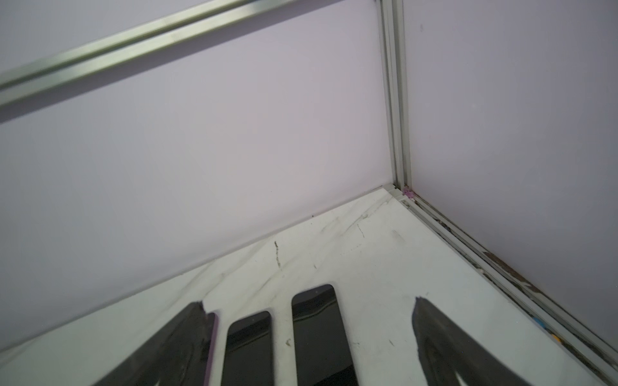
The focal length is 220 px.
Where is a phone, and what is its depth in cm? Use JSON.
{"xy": [324, 366], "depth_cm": 27.1}
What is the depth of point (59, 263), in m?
0.447
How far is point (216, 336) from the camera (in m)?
0.346
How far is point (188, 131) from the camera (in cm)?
39.6
